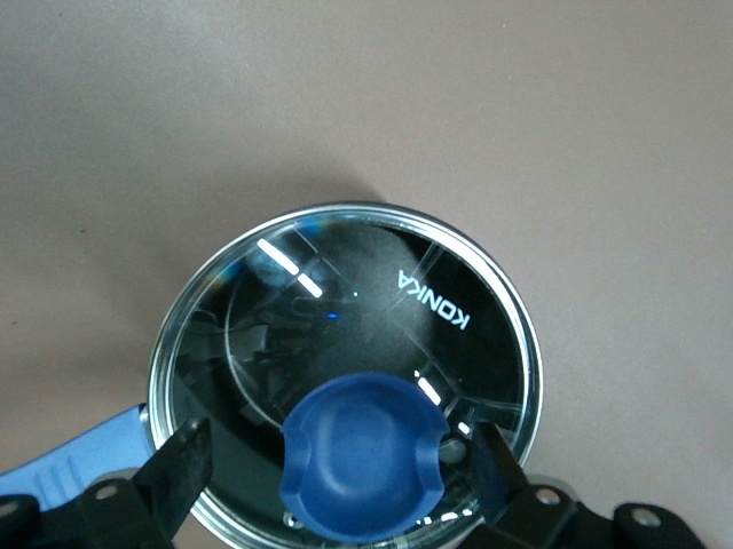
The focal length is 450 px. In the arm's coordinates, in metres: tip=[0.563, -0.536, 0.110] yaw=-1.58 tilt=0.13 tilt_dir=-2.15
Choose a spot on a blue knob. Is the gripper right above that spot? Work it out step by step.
Blue knob: pixel (364, 459)
Spot straight below the gripper: (342, 447)
Offset right in the image ≈ 0.007 m
Offset up in the image ≈ 0.001 m
Image right, in the arm's axes = (cos(yaw), sin(yaw)) = (cos(-1.58), sin(-1.58)) = (-0.009, -1.000)
Image up, in the arm's axes = (-sin(yaw), cos(yaw)) = (1.000, -0.009)
Move = offset right × image right + offset up × image up = 0.007 × (-0.009, -1.000) + 0.001 × (1.000, -0.009) = (0.001, -0.007) m
Target = tip + move = (0.563, -0.536) + (0.001, -0.007) = (0.564, -0.543) m
Distance to move = √(0.001² + (-0.007)²) = 0.007 m
Lined up (within 0.02 m)? 0.007 < 0.02, so yes
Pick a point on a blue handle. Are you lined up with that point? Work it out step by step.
Blue handle: pixel (68, 471)
Spot straight below the gripper: (342, 447)
Offset right in the image ≈ -0.116 m
Offset up in the image ≈ -0.021 m
Image right, in the arm's axes = (cos(yaw), sin(yaw)) = (cos(-1.58), sin(-1.58)) = (-0.009, -1.000)
Image up, in the arm's axes = (-sin(yaw), cos(yaw)) = (1.000, -0.009)
Move = offset right × image right + offset up × image up = -0.116 × (-0.009, -1.000) + (-0.021) × (1.000, -0.009) = (-0.020, 0.116) m
Target = tip + move = (0.563, -0.536) + (-0.020, 0.116) = (0.543, -0.420) m
Distance to move = √((-0.020)² + 0.116²) = 0.118 m
Lined up (within 0.02 m)? 0.118 ≥ 0.02, so no
